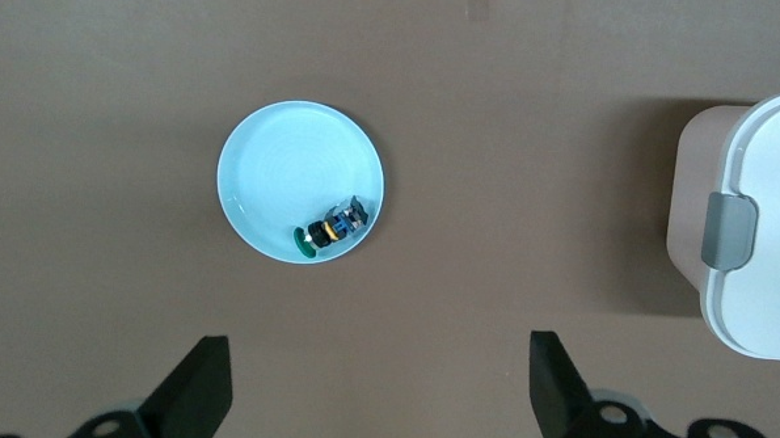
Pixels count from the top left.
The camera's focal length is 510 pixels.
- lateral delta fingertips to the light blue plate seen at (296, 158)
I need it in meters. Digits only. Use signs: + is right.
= -0.124
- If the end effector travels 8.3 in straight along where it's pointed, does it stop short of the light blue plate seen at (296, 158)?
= Yes.
